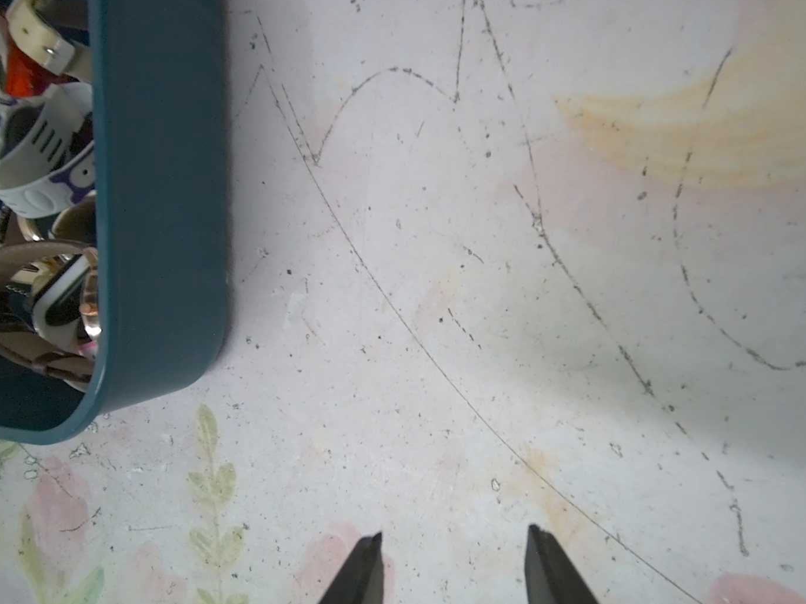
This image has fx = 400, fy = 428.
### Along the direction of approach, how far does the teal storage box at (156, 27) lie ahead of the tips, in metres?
roughly 0.125 metres

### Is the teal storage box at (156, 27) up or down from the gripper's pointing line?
up

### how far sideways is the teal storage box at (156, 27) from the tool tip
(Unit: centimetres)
left: 11.7 centimetres

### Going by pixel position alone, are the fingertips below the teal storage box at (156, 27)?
yes

